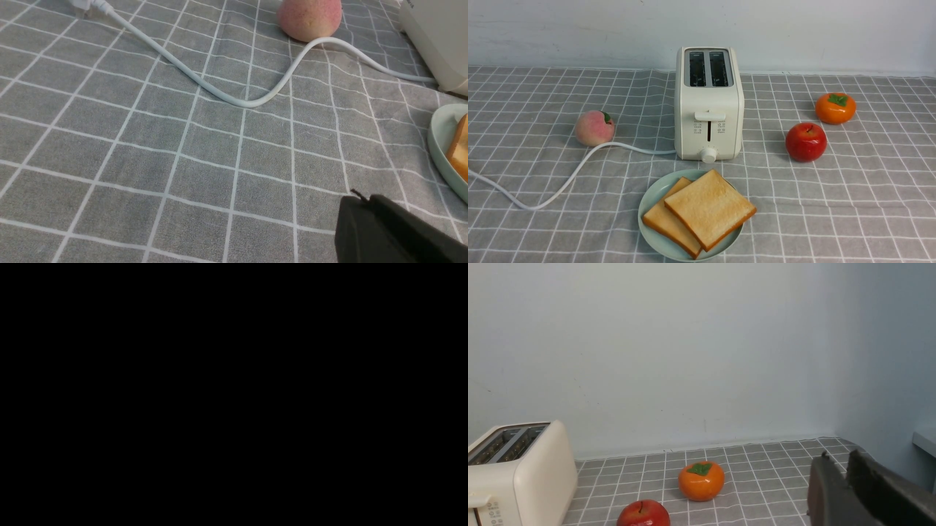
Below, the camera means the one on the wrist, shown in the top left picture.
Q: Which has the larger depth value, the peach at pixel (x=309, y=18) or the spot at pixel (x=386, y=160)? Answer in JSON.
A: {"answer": "peach at pixel (x=309, y=18)"}
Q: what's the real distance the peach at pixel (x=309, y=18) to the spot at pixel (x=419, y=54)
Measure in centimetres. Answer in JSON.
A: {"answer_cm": 20.2}
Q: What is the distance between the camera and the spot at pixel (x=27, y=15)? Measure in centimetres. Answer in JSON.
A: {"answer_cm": 30.6}
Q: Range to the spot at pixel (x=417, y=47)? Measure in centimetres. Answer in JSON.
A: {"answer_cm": 48.2}
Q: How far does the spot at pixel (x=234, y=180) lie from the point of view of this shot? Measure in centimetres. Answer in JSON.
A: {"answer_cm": 24.9}
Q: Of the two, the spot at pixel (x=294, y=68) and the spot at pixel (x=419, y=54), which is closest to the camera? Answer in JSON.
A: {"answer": "spot at pixel (x=294, y=68)"}
